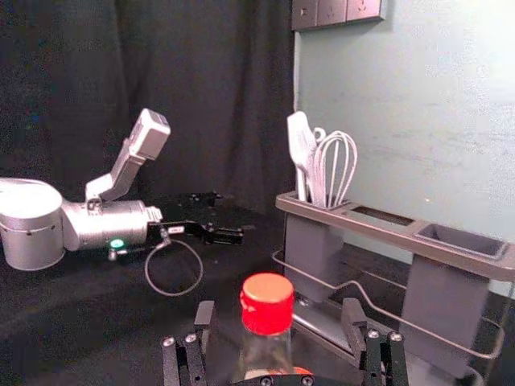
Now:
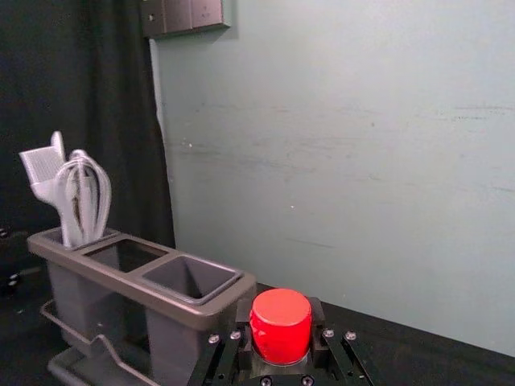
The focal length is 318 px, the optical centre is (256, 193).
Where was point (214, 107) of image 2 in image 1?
[354, 98]
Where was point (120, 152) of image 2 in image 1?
[257, 136]
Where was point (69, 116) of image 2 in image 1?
[223, 101]
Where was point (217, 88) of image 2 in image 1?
[360, 80]
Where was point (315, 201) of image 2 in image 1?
[455, 197]
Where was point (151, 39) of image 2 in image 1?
[297, 32]
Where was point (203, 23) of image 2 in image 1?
[359, 17]
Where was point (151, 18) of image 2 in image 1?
[302, 12]
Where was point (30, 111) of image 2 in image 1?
[196, 95]
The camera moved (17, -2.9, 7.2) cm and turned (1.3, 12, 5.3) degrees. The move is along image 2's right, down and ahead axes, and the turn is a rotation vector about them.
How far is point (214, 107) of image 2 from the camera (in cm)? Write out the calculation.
In image 1: (354, 98)
Lens distortion: small
Without the rotation = (354, 98) rotated by (-1.3, -12, -5.3) degrees = (276, 104)
Shift in x = 276 - 214 = 62 px
Pixels from centre = 276 - 256 = 20 px
Depth = (focal length * move right - pixels from centre * move ahead) / shift = (318 * 17 - 20 * 7.2) / 62 = (5406 - 144) / 62 = 5262 / 62 = 84.9 cm
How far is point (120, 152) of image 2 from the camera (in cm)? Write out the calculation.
In image 1: (257, 136)
Lens distortion: small
Without the rotation = (257, 136) rotated by (-1.3, -12, -5.3) degrees = (185, 145)
Shift in x = 185 - 120 = 65 px
Pixels from centre = 185 - 256 = -71 px
Depth = (focal length * move right - pixels from centre * move ahead) / shift = (318 * 17 - (-71) * 7.2) / 65 = (5406 - (-511.2)) / 65 = 5917.2 / 65 = 91.0 cm
